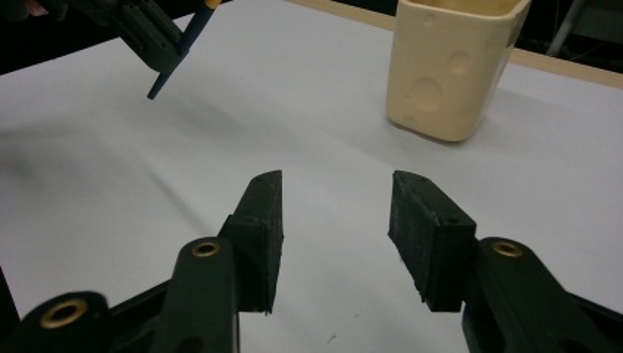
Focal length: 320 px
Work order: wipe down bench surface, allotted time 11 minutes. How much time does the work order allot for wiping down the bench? 11 minutes
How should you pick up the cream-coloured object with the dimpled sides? Grip its wall gently at the rim and keep it upright as you lift.
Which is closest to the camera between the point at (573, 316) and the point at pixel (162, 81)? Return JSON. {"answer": "point at (573, 316)"}
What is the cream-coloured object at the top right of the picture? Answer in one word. Cup
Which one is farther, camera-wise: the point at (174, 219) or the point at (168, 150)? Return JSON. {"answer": "point at (168, 150)"}
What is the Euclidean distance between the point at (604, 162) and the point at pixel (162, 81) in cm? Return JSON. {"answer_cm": 35.1}
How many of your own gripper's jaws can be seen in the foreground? Two of your gripper's jaws can be seen.
